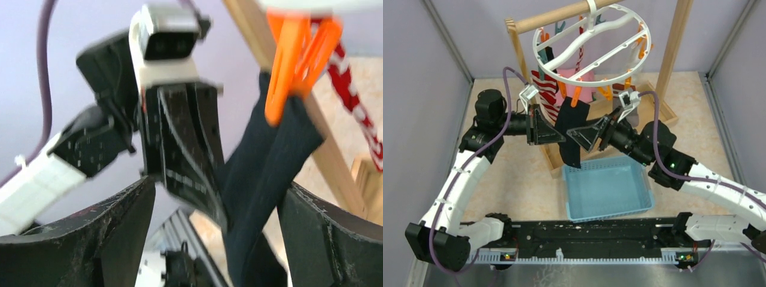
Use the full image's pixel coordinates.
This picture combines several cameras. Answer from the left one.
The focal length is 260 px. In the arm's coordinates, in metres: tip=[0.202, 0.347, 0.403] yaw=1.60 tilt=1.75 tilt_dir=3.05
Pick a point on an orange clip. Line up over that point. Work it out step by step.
Orange clip: at (291, 60)
Spot straight below the gripper: (243, 210)
Error right in the image ≈ 0.068 m
Error up in the image ≈ 0.017 m
Image right, in the arm's axes = (cos(yaw), sin(yaw)) = (cos(1.60), sin(1.60)) = (-0.029, 1.000)
Image up, in the arm's axes = (-sin(yaw), cos(yaw)) = (-1.000, -0.029)
Move = error right × image right + error up × image up = 0.068 × (-0.029, 1.000) + 0.017 × (-1.000, -0.029) = (-0.019, 0.068) m
Goal = tip + move = (0.202, 0.347) + (-0.019, 0.068) = (0.183, 0.415) m
Length of the move = √((-0.019)² + 0.068²) = 0.071 m
Lined up before moving (within 0.02 m)? 0.071 ≥ 0.02, so no
